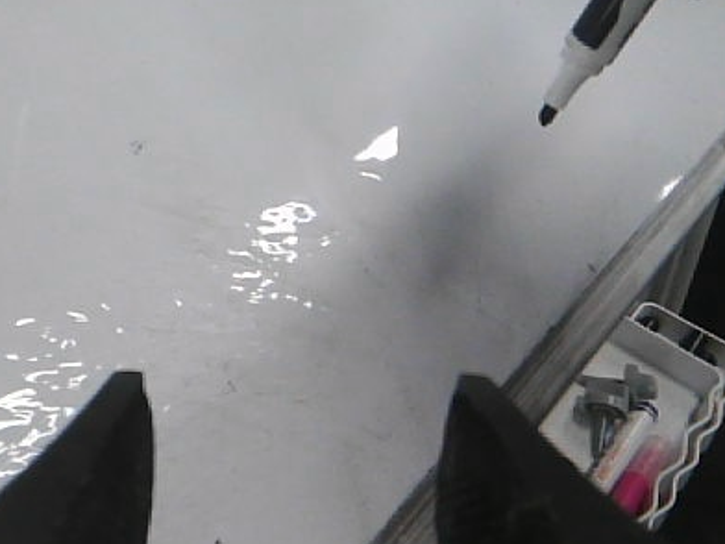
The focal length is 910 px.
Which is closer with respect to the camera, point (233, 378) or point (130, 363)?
point (130, 363)

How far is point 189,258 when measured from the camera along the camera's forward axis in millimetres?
283

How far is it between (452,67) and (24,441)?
22.5 centimetres

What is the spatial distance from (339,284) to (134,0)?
0.12 m

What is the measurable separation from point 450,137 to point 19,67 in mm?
177

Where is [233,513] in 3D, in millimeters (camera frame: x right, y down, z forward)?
(-38, 71, 278)

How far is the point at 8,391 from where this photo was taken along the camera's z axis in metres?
0.24

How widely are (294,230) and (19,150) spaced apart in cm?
9.6

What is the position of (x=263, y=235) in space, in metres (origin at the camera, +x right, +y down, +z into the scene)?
(-0.033, -0.012, 0.302)

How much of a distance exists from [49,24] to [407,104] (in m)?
0.15

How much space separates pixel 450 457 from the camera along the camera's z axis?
0.11 metres

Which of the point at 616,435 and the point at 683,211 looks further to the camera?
the point at 616,435

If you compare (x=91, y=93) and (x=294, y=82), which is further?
(x=294, y=82)

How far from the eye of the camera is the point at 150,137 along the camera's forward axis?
0.920 feet

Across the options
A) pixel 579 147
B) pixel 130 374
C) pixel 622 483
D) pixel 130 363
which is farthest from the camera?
pixel 622 483

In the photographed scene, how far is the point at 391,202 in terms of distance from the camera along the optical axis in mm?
343

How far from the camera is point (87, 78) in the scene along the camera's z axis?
270 millimetres

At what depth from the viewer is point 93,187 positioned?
0.27 meters

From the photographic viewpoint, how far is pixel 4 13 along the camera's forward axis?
25.6 cm

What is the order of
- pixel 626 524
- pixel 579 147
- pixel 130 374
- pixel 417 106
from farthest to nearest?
pixel 579 147 > pixel 417 106 > pixel 130 374 > pixel 626 524

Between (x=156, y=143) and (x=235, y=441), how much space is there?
0.10 meters

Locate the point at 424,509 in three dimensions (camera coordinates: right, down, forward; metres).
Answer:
(0.020, 0.080, 0.322)

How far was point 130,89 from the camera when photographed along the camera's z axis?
10.95 inches
